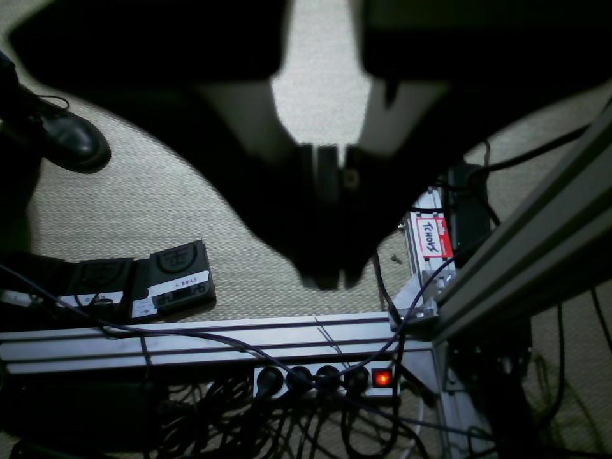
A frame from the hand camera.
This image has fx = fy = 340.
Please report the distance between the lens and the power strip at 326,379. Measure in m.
0.483 m
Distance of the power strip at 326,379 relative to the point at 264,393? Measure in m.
0.089 m
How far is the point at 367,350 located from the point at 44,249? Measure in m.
0.607 m
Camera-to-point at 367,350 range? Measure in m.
0.497 m
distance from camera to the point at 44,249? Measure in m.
0.649 m
